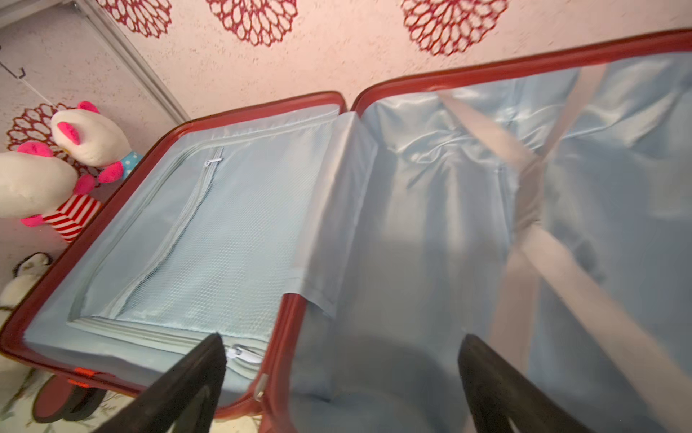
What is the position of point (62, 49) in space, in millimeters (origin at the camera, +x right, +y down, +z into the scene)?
(-574, -312, 494)

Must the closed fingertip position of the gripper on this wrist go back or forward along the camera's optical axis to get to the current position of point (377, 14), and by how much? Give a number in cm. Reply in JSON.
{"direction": "forward", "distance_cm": 35.0}

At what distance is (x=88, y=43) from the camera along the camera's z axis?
1.723 ft

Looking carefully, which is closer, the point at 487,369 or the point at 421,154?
the point at 487,369

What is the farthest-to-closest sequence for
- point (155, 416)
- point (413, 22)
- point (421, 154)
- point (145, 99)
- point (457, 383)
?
1. point (145, 99)
2. point (413, 22)
3. point (421, 154)
4. point (457, 383)
5. point (155, 416)

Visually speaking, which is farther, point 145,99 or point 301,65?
point 145,99

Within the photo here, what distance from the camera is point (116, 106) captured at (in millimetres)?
574

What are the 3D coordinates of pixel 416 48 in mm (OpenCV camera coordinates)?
(144, -298, 469)

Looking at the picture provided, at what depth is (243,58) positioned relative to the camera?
56.3 cm

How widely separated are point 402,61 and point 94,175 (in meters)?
0.666

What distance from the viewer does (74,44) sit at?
508 mm

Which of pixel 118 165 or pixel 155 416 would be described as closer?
pixel 155 416

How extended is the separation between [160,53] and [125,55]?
0.072 metres

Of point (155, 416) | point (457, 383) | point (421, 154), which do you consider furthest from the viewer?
point (421, 154)

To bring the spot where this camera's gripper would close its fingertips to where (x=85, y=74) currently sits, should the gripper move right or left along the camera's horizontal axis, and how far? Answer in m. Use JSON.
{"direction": "left", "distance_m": 0.558}

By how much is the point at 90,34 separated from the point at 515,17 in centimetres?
85.1

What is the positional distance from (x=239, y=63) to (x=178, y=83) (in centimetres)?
22.2

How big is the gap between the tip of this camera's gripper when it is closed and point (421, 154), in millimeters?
359

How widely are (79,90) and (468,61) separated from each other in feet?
2.648

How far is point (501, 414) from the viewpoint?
7.9 cm

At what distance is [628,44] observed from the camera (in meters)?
0.257

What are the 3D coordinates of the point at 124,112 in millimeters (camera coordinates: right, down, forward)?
(-529, -228, 586)

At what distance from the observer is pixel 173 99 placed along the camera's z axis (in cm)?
68.2

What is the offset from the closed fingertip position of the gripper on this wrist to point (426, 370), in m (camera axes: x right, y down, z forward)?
(0.084, 0.097, 0.150)

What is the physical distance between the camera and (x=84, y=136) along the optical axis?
0.463 meters

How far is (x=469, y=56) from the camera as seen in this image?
1.505 feet

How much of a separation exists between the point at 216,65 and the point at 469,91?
58.0 cm
